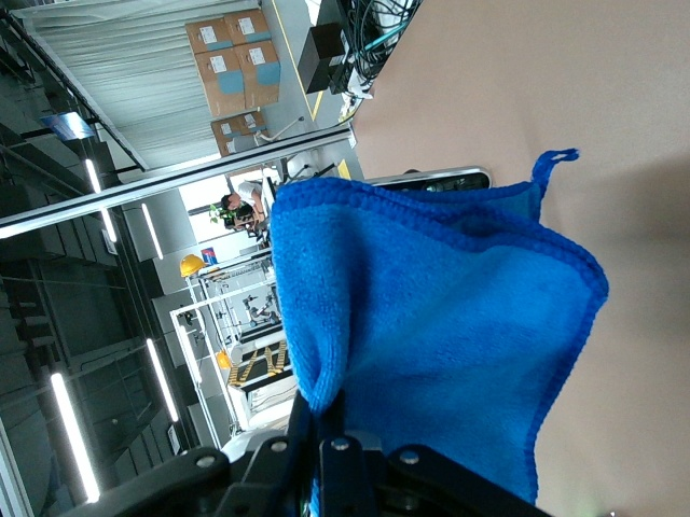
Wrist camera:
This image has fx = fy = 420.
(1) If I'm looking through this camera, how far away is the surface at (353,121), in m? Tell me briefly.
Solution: That's 1.242 m.
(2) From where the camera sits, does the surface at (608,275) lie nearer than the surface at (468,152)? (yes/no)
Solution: yes
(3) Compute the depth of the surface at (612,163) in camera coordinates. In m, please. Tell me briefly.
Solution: I'd estimate 0.474 m.
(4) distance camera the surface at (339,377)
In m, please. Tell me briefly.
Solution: Maybe 0.141 m.
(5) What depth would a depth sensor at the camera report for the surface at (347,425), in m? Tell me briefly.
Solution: About 0.153 m.
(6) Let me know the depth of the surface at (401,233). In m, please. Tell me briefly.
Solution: Close to 0.146 m.
